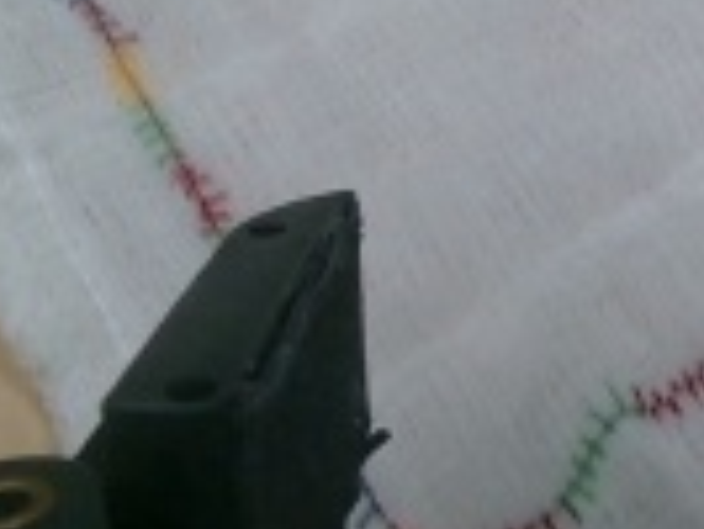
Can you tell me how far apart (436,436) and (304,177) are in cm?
4.0

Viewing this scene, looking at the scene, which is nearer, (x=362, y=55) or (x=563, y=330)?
(x=563, y=330)

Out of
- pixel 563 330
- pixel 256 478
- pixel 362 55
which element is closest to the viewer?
pixel 256 478

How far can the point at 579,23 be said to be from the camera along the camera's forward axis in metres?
0.169

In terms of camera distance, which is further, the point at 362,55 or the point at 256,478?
the point at 362,55

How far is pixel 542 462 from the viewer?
0.452ft

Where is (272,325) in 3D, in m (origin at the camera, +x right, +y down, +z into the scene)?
(-0.005, 0.004, 0.080)

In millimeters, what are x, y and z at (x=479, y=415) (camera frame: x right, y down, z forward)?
(16, 18, 141)

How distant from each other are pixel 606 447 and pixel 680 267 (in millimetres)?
27

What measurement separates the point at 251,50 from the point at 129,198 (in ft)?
0.093

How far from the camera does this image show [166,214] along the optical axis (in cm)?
15.6

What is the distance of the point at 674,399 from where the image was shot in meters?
0.140

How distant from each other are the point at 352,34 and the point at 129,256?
4.5cm

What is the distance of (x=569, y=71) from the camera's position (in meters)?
0.164

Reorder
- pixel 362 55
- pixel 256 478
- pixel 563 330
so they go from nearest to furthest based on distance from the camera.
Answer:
pixel 256 478
pixel 563 330
pixel 362 55

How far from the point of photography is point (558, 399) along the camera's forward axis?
5.56 inches

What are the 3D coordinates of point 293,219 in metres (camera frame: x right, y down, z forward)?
(-0.004, -0.004, 0.097)

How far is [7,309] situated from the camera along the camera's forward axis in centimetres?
15.1

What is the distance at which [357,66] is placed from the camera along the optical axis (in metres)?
0.166

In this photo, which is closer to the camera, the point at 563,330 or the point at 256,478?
the point at 256,478

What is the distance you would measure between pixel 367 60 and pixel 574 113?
0.031 m

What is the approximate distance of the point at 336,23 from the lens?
170mm
